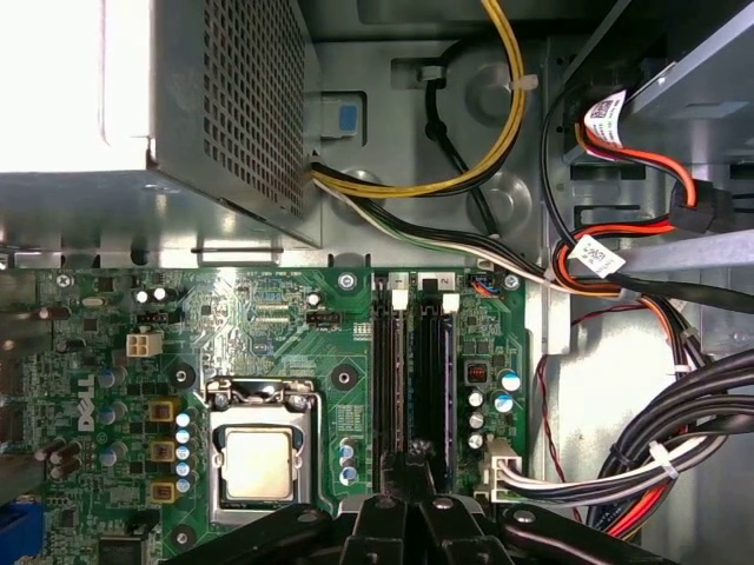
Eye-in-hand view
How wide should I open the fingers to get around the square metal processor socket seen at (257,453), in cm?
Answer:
3.1 cm
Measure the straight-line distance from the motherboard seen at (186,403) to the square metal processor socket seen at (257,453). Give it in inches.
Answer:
1.6 in
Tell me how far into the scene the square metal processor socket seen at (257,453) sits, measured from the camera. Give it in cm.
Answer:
20.6 cm
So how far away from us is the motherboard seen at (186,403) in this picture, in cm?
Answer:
21.3 cm
